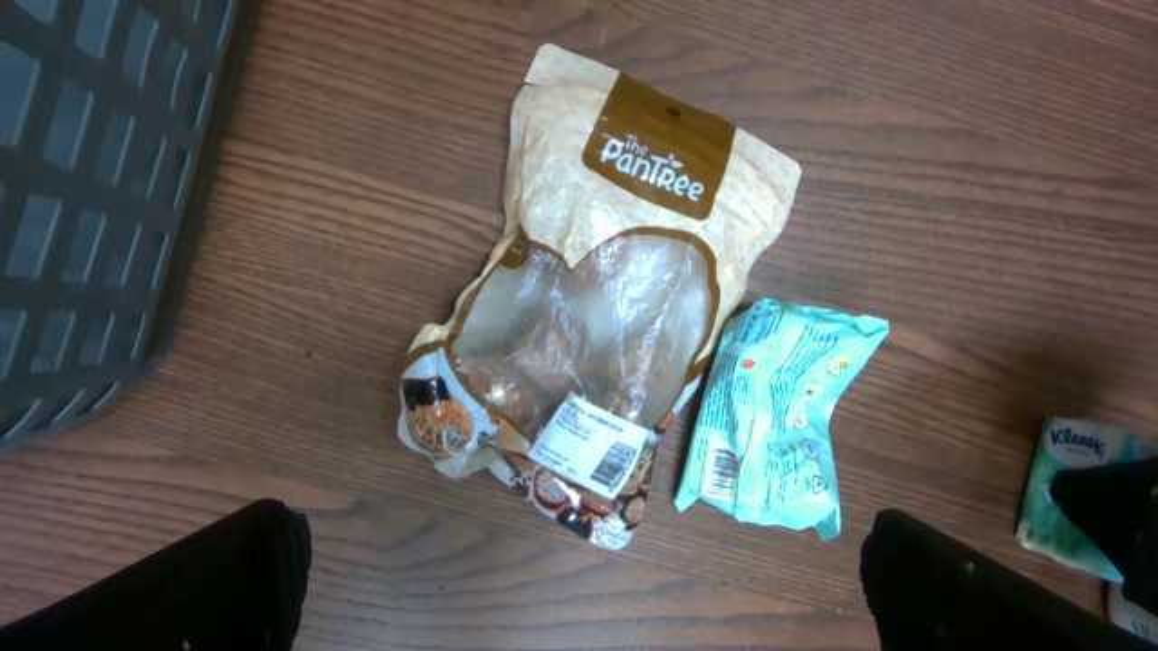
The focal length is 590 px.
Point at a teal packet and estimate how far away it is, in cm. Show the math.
Location: (793, 353)
Endpoints: (756, 523), (807, 306)
Apparent size = √((807 - 756)² + (523 - 306)²) = 223 px
Physical size ≈ 11.2 cm
Distance = focal length × physical size / apparent size = 590 × 11.2 / 223 = 29.6 cm
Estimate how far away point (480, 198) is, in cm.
30.8
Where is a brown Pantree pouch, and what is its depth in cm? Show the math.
Location: (549, 380)
Endpoints: (500, 479), (678, 101)
Apparent size = √((678 - 500)² + (479 - 101)²) = 418 px
Physical size ≈ 21.2 cm
Distance = focal length × physical size / apparent size = 590 × 21.2 / 418 = 29.9 cm
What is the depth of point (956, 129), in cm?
33.2
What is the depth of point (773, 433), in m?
0.288
